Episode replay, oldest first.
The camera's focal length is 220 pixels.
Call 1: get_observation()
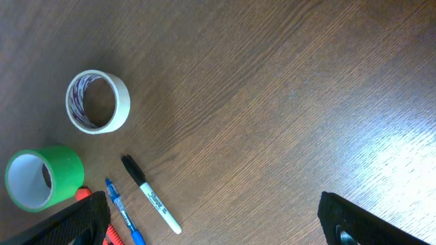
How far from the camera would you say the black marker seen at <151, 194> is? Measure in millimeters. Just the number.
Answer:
316
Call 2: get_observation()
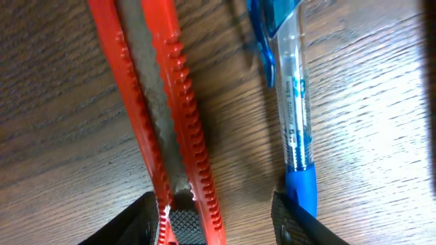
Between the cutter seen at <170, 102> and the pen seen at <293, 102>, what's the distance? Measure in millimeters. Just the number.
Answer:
43
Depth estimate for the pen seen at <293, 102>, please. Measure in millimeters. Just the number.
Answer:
75
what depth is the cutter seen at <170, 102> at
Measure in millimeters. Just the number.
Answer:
79
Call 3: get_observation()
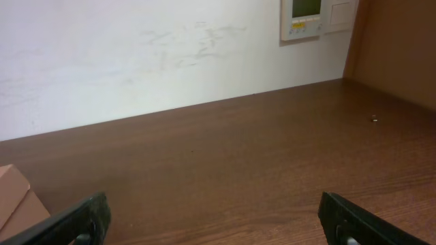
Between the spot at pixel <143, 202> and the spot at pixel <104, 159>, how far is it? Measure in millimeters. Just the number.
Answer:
166
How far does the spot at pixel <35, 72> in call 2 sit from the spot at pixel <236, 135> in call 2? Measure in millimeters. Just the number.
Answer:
83
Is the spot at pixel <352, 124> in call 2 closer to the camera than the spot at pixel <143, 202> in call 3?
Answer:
Yep
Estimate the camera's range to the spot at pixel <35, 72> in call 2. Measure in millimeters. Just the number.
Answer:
85
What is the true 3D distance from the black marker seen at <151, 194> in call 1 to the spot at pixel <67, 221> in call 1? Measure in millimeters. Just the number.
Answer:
262
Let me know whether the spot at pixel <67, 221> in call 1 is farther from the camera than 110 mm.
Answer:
Nope
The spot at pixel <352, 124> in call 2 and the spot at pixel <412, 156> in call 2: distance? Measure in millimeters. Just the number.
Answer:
29
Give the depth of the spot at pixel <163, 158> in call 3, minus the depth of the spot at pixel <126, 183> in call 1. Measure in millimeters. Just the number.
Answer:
93
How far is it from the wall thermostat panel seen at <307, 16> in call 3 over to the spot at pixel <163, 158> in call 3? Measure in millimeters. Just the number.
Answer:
523
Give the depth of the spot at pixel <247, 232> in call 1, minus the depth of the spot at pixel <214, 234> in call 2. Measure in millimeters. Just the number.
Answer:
194
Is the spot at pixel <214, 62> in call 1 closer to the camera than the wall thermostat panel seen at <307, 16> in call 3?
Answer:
Yep
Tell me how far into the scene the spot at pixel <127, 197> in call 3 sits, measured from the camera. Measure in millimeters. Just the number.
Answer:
347
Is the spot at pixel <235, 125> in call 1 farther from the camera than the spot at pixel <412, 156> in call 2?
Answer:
Yep
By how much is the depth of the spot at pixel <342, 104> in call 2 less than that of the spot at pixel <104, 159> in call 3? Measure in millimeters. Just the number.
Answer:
364
